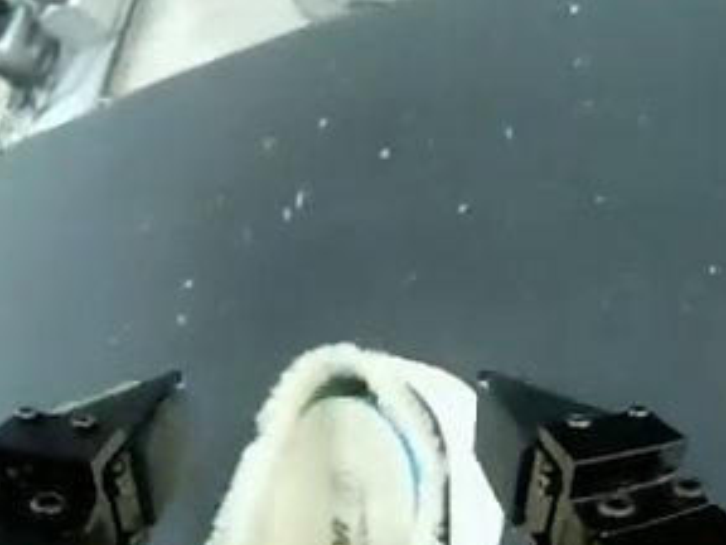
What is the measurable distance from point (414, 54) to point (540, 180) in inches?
3.36

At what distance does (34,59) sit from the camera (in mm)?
1780

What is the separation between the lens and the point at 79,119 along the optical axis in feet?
1.160

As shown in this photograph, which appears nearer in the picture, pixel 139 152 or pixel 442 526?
pixel 442 526

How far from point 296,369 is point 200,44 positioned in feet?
5.150

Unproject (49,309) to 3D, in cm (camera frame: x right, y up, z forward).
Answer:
(-20.7, -3.1, 31.2)

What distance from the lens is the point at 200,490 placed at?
22.8 centimetres

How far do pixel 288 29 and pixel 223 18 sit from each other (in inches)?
11.97

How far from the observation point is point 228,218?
0.254 metres

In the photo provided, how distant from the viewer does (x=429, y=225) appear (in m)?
0.205

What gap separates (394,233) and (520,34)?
0.331 ft

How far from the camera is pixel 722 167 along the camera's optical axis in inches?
6.18

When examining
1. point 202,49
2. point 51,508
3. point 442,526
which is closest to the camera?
point 51,508

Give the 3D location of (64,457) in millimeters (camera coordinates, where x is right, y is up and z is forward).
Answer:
(-44, -29, 68)

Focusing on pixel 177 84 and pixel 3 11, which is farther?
pixel 3 11

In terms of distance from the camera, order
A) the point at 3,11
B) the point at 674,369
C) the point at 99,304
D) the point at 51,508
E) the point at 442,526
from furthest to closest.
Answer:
the point at 3,11, the point at 99,304, the point at 674,369, the point at 442,526, the point at 51,508

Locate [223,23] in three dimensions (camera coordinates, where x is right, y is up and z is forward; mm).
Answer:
(-422, 745, 1451)

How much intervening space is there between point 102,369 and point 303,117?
0.180m

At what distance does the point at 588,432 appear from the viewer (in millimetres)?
79

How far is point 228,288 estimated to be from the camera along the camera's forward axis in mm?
244

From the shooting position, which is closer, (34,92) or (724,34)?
(724,34)

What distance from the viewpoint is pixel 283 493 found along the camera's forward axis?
163mm

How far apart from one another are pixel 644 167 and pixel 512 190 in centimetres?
5.1
